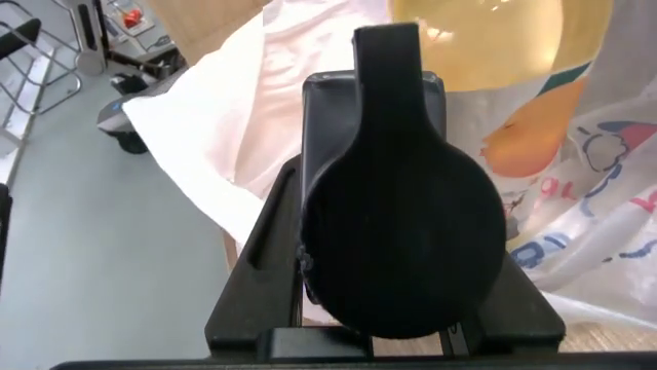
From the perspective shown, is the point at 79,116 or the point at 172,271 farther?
the point at 79,116

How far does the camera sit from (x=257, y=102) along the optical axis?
0.776ft

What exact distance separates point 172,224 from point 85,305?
390 millimetres

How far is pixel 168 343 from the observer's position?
1004 mm

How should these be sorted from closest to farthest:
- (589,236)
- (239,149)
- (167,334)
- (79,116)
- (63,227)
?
1. (589,236)
2. (239,149)
3. (167,334)
4. (63,227)
5. (79,116)

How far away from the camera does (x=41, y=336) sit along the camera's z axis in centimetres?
113.6

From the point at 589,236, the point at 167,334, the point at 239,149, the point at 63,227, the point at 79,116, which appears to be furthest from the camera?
the point at 79,116

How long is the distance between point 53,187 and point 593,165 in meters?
2.119

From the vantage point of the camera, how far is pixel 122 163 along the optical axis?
1.633 meters

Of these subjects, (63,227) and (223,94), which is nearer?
(223,94)

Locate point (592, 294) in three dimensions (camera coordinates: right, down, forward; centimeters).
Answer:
(12.0, 5.1, 15.1)

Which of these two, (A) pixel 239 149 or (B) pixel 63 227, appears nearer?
(A) pixel 239 149

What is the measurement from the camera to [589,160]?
0.193 meters

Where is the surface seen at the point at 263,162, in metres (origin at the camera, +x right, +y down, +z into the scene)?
(-0.044, -0.014, 0.232)

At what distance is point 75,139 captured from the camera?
1910mm

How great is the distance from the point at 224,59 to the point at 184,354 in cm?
101.2

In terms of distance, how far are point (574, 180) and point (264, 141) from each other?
0.192 metres

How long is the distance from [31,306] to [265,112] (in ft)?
5.003

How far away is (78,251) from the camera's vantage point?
1337 mm

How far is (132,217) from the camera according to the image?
1378 millimetres

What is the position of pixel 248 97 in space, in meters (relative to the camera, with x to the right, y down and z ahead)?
(-0.055, -0.060, 0.234)

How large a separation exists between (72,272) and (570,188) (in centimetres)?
159.7

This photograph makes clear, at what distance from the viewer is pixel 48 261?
4.427 feet
